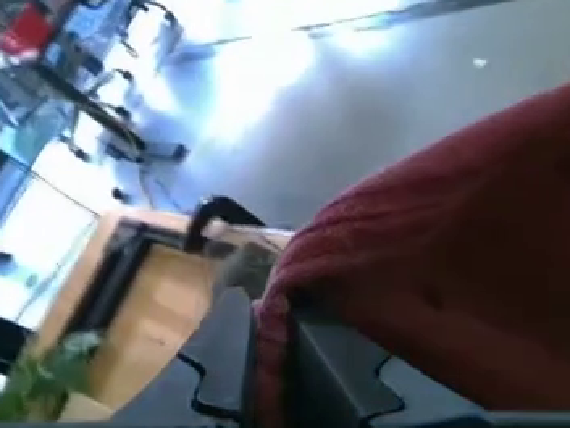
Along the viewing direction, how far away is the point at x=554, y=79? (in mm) 1522 millimeters
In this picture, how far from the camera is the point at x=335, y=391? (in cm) 7.0 centimeters
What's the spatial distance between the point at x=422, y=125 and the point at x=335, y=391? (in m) 1.735 meters
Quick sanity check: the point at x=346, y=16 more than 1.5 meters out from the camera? Yes
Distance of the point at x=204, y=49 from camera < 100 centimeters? No
